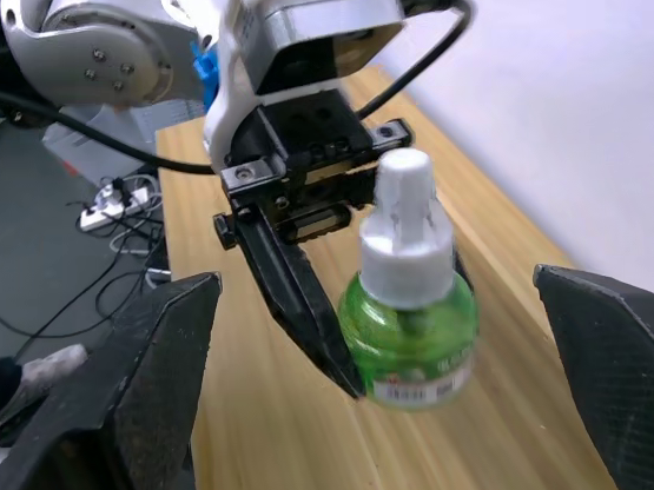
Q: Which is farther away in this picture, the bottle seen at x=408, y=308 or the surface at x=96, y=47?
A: surface at x=96, y=47
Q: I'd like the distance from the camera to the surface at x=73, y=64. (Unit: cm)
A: 21.9
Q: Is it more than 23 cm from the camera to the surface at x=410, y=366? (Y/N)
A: N
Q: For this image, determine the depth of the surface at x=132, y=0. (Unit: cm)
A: 20.7
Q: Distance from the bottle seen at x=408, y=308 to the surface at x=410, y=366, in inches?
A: 0.7
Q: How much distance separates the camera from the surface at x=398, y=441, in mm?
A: 295
